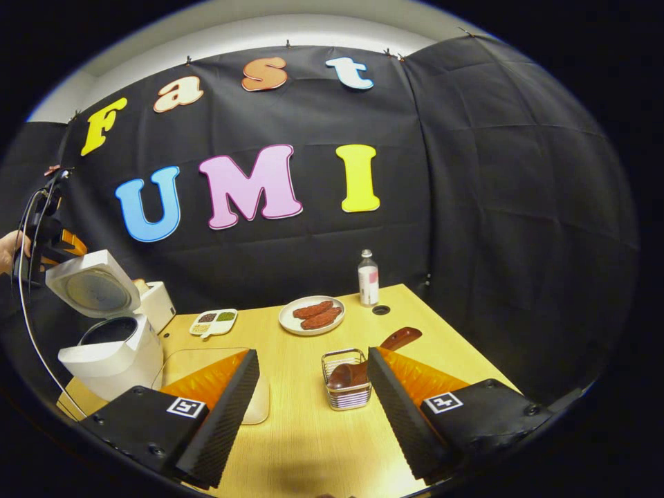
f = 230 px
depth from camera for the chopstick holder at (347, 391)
276 mm
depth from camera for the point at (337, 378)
295 mm
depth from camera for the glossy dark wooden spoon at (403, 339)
265 mm
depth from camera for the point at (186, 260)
731 mm
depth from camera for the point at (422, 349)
437 mm
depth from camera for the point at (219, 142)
670 mm
